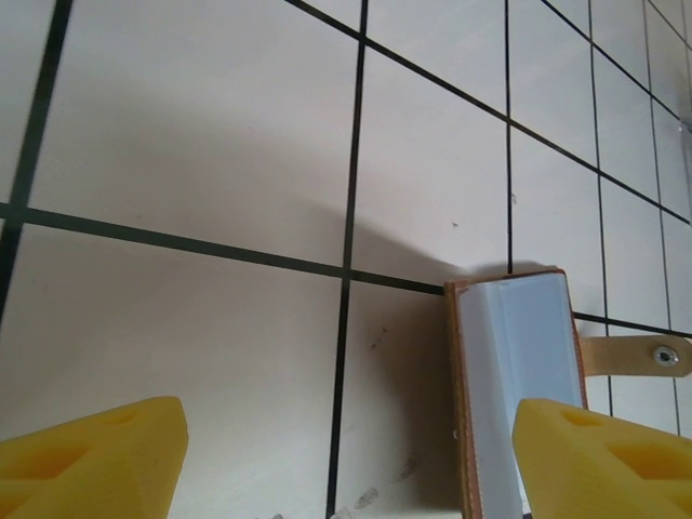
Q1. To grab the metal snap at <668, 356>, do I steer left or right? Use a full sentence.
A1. For alignment with the metal snap at <668, 356>, the direction of travel is right.

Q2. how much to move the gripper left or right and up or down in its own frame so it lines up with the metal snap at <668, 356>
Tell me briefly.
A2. You'd move 16.3 cm right and 6.6 cm down.

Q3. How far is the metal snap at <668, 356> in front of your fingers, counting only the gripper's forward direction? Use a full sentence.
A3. In the gripper's forward direction, the gap from the tips to the metal snap at <668, 356> measures 10.4 cm.

